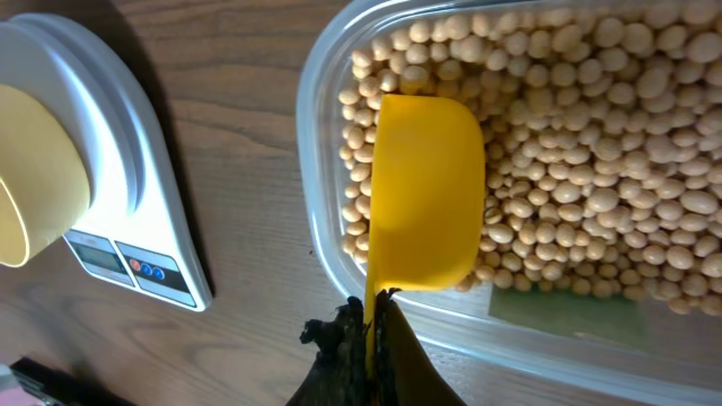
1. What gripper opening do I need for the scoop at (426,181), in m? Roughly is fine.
0.03 metres
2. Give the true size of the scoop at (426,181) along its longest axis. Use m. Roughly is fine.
0.06 metres
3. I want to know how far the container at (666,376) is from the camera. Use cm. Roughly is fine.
11 centimetres
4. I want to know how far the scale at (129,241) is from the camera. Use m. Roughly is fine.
0.28 metres
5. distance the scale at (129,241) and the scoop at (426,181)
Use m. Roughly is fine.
0.27 metres
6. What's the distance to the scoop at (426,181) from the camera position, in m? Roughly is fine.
0.10 metres
